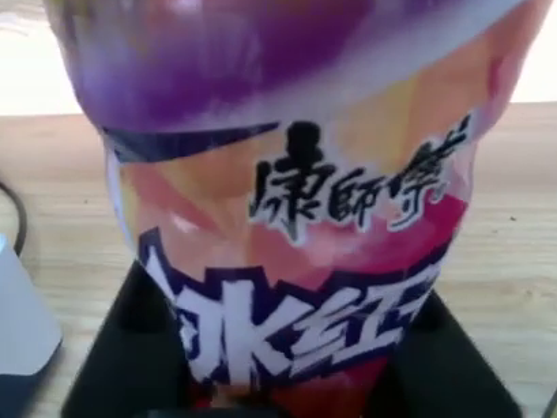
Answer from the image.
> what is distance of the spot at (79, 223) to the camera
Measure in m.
Approx. 0.284 meters
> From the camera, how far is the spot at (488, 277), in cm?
Approx. 23.2 centimeters
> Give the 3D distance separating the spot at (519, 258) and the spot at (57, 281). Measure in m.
Approx. 0.258 meters
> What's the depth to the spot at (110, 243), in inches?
Approx. 10.5 inches
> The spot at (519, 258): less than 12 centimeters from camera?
No
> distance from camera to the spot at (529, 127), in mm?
Approx. 351 millimeters
